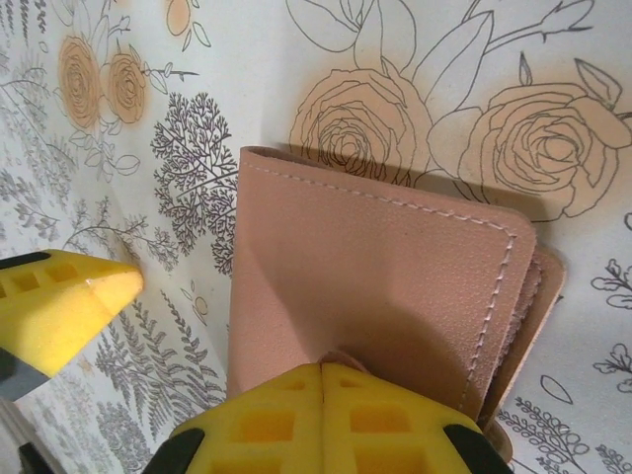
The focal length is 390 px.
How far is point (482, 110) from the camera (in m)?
0.076
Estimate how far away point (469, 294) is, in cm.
7.3
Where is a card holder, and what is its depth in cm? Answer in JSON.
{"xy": [402, 278], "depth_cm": 8.0}
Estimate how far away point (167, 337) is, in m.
0.174
